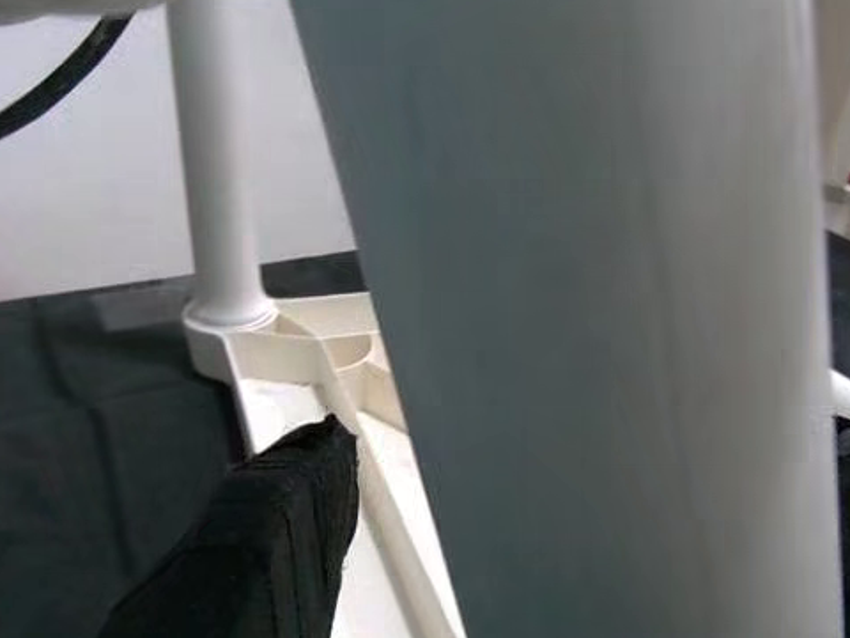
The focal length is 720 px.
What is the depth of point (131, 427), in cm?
38.8
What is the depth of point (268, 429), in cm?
37.0
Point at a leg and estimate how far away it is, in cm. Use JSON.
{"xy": [587, 396], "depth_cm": 5.4}
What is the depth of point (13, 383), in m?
0.399
